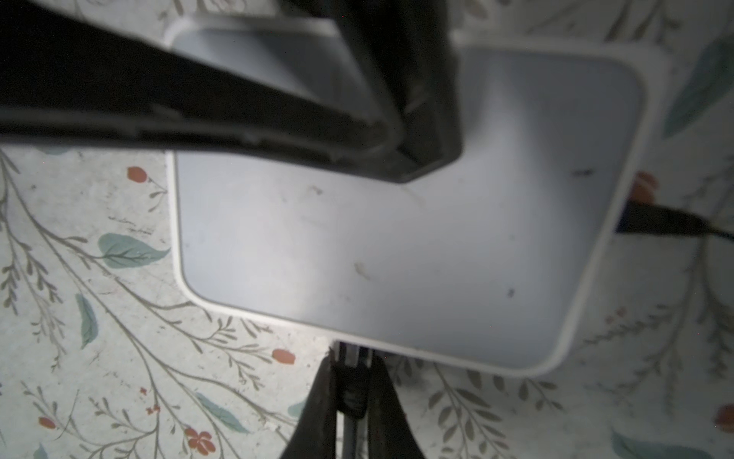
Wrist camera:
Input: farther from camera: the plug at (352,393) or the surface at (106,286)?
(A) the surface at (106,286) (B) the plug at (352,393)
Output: A
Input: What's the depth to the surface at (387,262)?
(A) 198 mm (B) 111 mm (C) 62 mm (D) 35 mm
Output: C
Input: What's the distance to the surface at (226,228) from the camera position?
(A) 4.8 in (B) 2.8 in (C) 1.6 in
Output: B
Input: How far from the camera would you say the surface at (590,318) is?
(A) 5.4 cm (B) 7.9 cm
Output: B
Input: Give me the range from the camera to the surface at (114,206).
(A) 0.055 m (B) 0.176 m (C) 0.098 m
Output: C
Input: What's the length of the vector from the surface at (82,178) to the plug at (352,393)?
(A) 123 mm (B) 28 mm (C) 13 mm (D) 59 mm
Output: A
